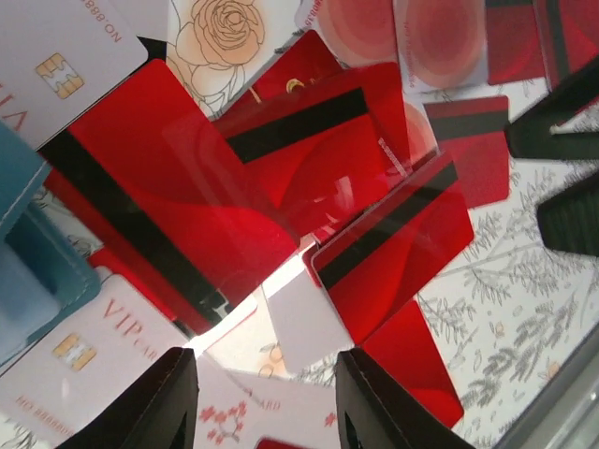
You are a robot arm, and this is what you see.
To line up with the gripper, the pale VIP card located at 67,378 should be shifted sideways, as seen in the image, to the right.
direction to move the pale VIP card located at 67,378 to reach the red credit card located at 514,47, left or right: right
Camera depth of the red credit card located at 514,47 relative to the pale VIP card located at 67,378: farther.
